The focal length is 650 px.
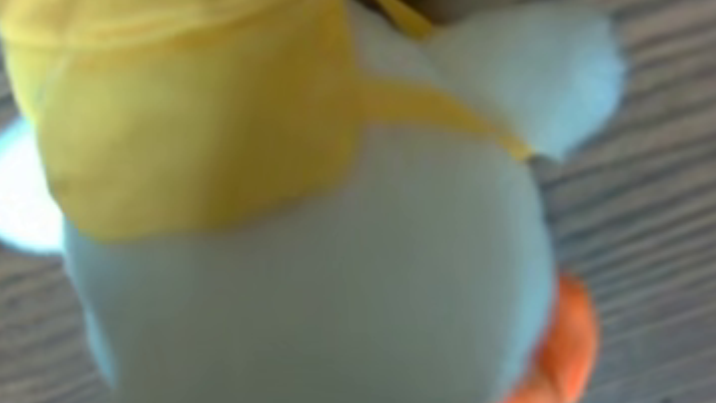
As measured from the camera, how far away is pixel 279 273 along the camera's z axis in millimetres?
70

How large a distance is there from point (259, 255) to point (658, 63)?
0.10 meters

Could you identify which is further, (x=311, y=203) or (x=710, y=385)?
(x=710, y=385)

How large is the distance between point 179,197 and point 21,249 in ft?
0.28

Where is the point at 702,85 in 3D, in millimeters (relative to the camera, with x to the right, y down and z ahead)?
(67, -23, 133)

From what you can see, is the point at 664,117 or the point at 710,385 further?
the point at 710,385

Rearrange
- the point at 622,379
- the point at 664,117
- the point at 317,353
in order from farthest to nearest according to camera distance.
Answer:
the point at 622,379 → the point at 664,117 → the point at 317,353

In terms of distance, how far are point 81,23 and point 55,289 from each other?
90 millimetres

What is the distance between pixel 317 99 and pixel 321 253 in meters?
0.02

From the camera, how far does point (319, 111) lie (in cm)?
7.3

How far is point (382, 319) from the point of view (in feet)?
0.23

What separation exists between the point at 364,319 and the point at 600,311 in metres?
0.10

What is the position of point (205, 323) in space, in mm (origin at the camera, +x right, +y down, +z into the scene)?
(-16, 13, 69)

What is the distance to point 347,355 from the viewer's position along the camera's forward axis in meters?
0.07

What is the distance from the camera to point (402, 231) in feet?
0.24

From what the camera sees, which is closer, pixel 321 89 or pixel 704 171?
pixel 321 89

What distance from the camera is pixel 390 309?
72 millimetres

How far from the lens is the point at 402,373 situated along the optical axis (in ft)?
0.23

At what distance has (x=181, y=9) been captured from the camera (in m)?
0.07

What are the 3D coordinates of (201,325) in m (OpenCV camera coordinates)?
(-0.017, 0.013, 0.069)

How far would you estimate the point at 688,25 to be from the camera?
4.98 inches

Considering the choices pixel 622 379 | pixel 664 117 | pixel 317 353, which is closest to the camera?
pixel 317 353
